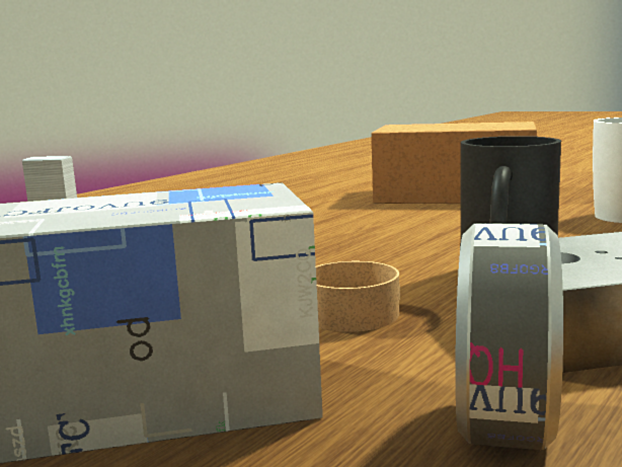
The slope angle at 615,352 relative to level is 90 deg.
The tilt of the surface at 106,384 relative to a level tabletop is 90 deg.
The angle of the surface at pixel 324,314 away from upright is 2 deg.
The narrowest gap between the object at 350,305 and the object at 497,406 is 0.09 m.
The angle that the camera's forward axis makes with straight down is 77 deg.
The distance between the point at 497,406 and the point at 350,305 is 0.17 m.
